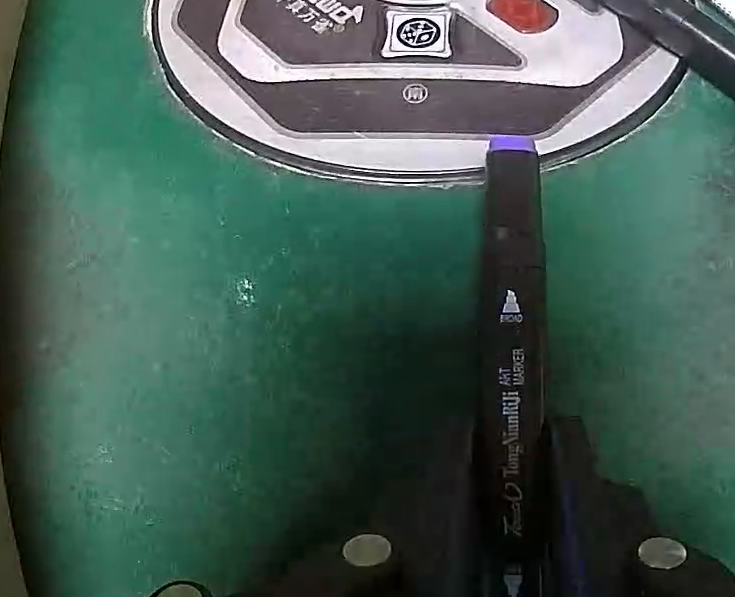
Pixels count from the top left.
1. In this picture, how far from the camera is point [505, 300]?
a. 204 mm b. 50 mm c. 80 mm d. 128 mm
d.
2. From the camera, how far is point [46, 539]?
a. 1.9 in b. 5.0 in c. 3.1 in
b.
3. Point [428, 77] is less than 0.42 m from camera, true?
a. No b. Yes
b.
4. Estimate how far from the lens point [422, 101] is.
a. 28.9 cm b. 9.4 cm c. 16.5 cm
c.
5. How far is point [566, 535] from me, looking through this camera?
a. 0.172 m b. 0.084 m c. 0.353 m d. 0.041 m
b.
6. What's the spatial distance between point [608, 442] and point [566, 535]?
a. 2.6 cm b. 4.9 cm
b.
